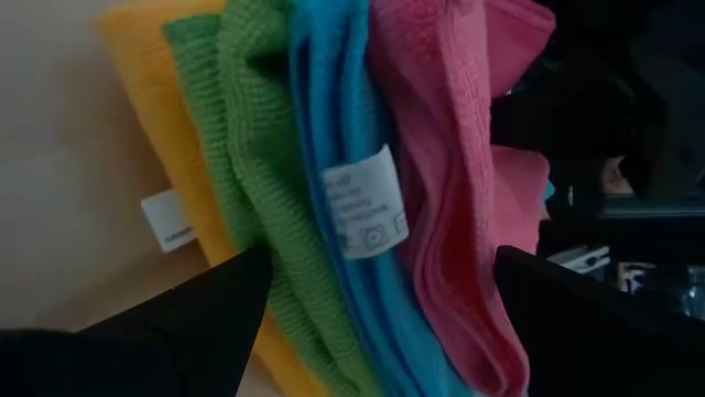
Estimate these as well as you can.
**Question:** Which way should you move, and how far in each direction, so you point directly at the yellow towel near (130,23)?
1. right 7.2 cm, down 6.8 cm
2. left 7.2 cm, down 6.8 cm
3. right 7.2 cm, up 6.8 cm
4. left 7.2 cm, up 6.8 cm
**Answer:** 4

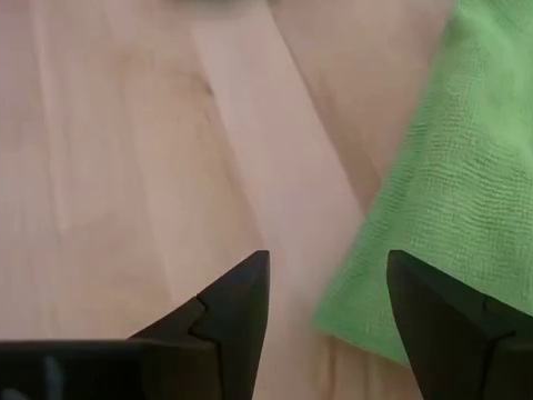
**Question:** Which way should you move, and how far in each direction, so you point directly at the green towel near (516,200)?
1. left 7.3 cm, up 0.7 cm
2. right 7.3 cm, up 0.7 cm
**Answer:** 2

